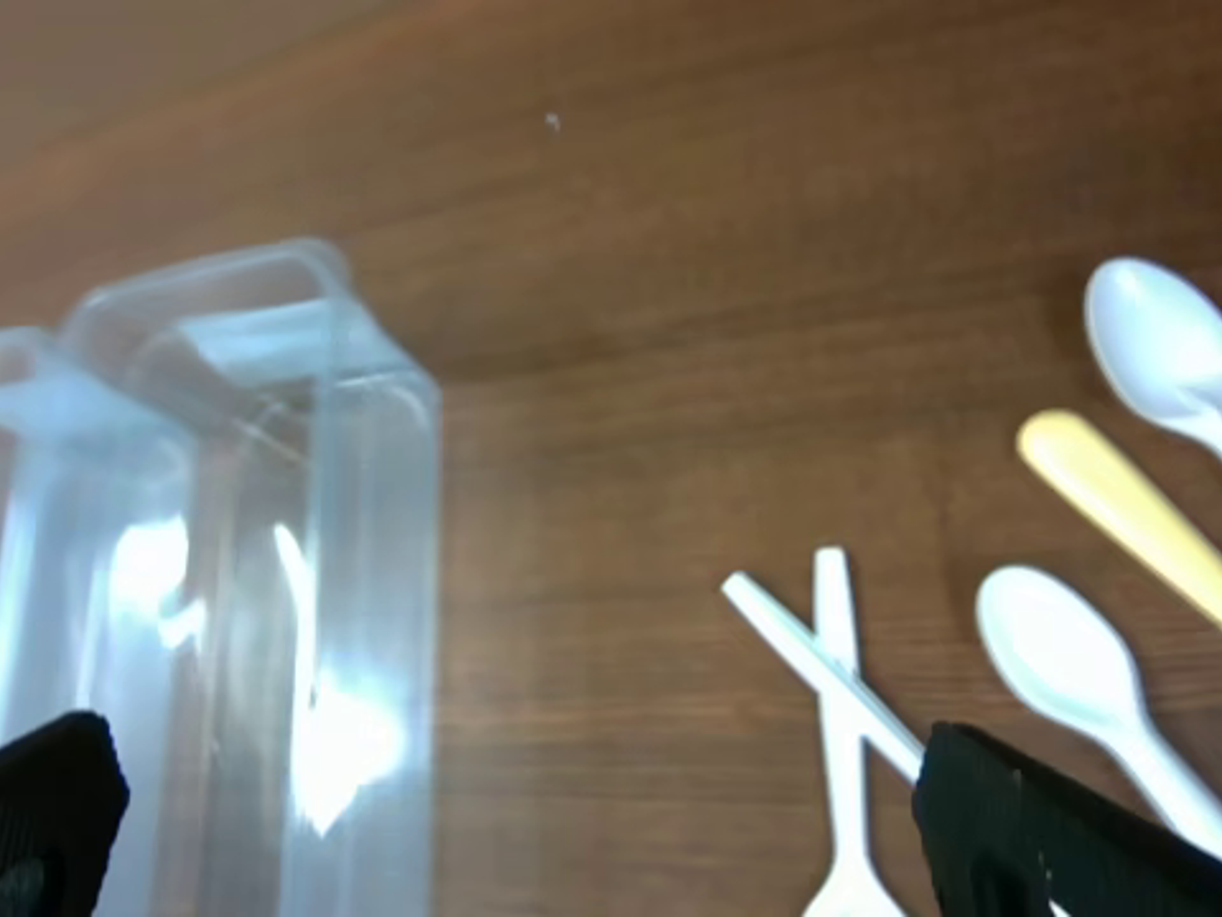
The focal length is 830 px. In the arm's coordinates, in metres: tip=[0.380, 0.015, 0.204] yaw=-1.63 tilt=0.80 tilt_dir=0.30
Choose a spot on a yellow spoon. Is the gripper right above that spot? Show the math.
Yellow spoon: at (1065, 447)
Going straight down, the gripper lands at: (724, 737)
Error right in the picture ~ 0.118 m
Error up in the picture ~ 0.093 m
Picture right, in the arm's axes = (cos(yaw), sin(yaw)) = (cos(-1.63), sin(-1.63)) = (-0.059, -0.998)
Picture up, in the arm's axes = (-sin(yaw), cos(yaw)) = (0.998, -0.059)
Move = error right * picture right + error up * picture up = 0.118 * (-0.059, -0.998) + 0.093 * (0.998, -0.059) = (0.086, -0.123) m
New position = tip + move = (0.380, 0.015) + (0.086, -0.123) = (0.466, -0.108) m
Distance to move = sqrt(0.086**2 + (-0.123)**2) = 0.150 m
Lined up (within 0.02 m)? 0.150 >= 0.02, so no
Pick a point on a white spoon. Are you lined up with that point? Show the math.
White spoon: at (1167, 345)
Going straight down, the gripper lands at: (724, 737)
Error right in the picture ~ 0.150 m
Error up in the picture ~ 0.122 m
Picture right, in the arm's axes = (cos(yaw), sin(yaw)) = (cos(-1.63), sin(-1.63)) = (-0.059, -0.998)
Picture up, in the arm's axes = (-sin(yaw), cos(yaw)) = (0.998, -0.059)
Move = error right * picture right + error up * picture up = 0.150 * (-0.059, -0.998) + 0.122 * (0.998, -0.059) = (0.113, -0.157) m
New position = tip + move = (0.380, 0.015) + (0.113, -0.157) = (0.493, -0.142) m
Distance to move = sqrt(0.113**2 + (-0.157)**2) = 0.193 m
Lined up (within 0.02 m)? 0.193 >= 0.02, so no
